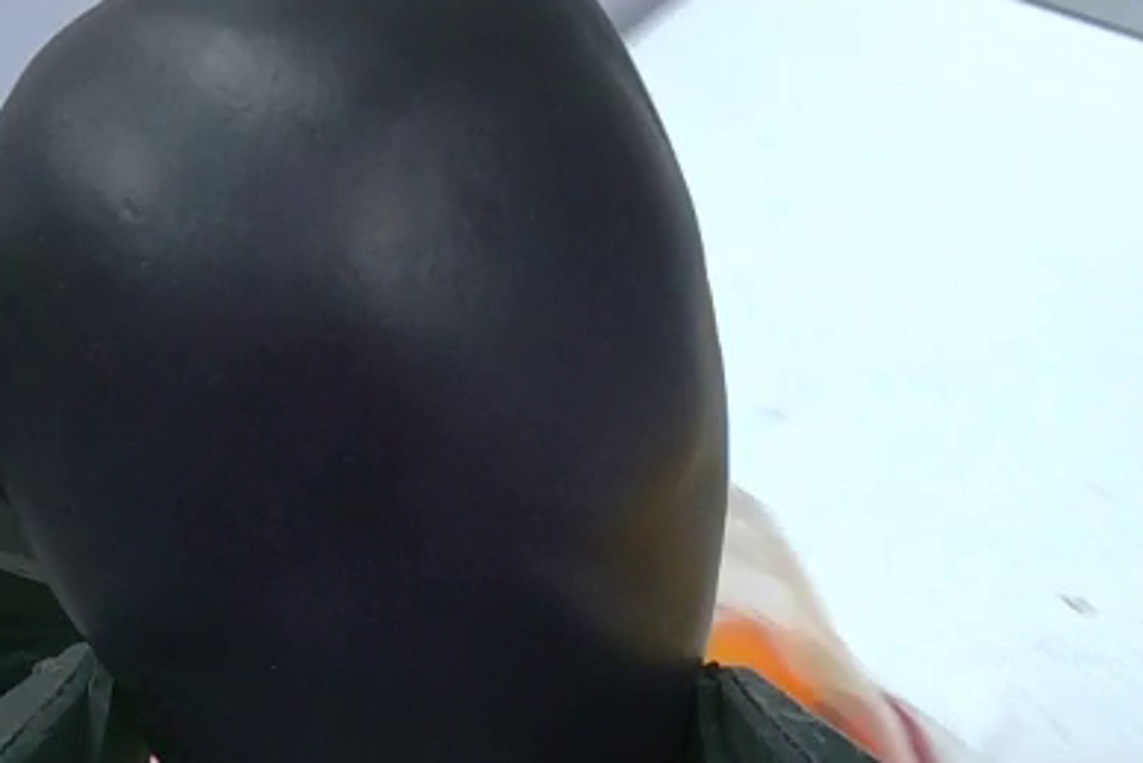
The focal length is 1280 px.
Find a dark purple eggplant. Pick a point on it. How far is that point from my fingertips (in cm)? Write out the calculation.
Where the fingertips would meet: at (412, 683), depth ≈ 14.9 cm
Dark purple eggplant: at (340, 275), depth ≈ 9.9 cm
Ahead = object depth - fingertip depth = 9.9 - 14.9 = -5.0 cm
Right of the fingertips ≈ -0.5 cm
Down from the fingertips ≈ -3.7 cm
Straight-line distance = sqrt(ahead^2 + right^2 + down^2) = sqrt((-5.0)^2 + (-0.5)^2 + (-3.7)^2) = 6.2 cm
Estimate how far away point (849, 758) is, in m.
0.107
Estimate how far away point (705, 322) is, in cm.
12.2
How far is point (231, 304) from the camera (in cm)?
9.9
